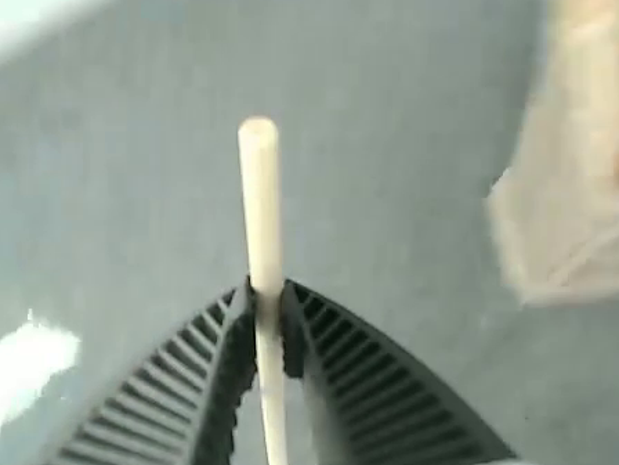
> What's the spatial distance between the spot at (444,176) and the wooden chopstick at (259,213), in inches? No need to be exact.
That's roughly 10 inches.
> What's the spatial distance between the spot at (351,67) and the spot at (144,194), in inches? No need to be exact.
That's roughly 6 inches.
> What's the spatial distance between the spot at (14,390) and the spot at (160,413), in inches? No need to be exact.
That's roughly 13 inches.
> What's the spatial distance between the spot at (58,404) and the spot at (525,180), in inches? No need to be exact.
That's roughly 11 inches.
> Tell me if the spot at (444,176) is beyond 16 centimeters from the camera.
yes
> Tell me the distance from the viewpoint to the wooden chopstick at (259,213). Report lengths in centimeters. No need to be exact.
Looks like 11 centimeters.
